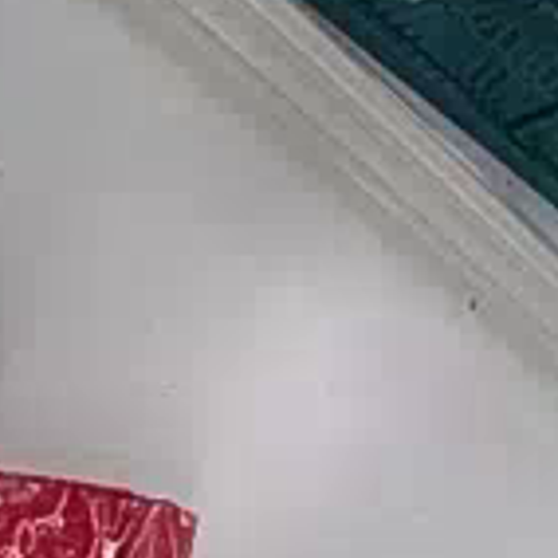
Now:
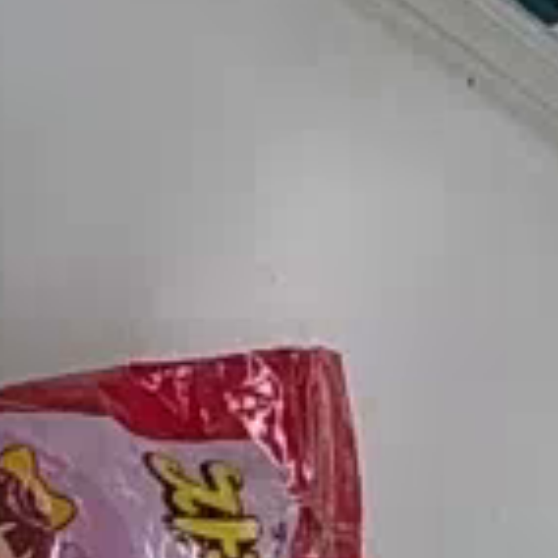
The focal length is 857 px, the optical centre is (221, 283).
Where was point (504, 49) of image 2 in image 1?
[519, 278]
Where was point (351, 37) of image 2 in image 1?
[326, 239]
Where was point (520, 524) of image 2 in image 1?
out of view
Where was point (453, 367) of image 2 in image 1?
out of view
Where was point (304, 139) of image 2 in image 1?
[224, 374]
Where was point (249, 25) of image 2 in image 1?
[188, 215]
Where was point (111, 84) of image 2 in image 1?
out of view
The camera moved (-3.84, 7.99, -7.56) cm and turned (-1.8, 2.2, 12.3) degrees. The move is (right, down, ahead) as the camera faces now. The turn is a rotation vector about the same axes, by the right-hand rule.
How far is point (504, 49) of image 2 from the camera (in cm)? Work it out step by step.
Match in image 1: (519, 278)
Lens distortion: small
Without the rotation = (519, 278) rotated by (1.8, -2.2, -12.3) degrees = (473, 192)
Parallax in y = 192 - 49 = 143 px
Pixels from centre = 192 - 283 = -91 px
Depth = (focal length * move down - pixels from centre * move ahead) / parallax = (857 * 7.99 - (-91) * (-7.56)) / 143 = (6847.43 - 687.96) / 143 = 6159.47 / 143 = 43.1 cm
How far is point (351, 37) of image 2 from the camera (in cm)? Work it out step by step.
Match in image 1: (326, 239)
Lens distortion: small
Without the rotation = (326, 239) rotated by (1.8, -2.2, -12.3) degrees = (279, 195)
Parallax in y = 195 - 37 = 158 px
Pixels from centre = 195 - 283 = -88 px
Depth = (focal length * move down - pixels from centre * move ahead) / parallax = (857 * 7.99 - (-88) * (-7.56)) / 158 = (6847.43 - 665.28) / 158 = 6182.15 / 158 = 39.1 cm
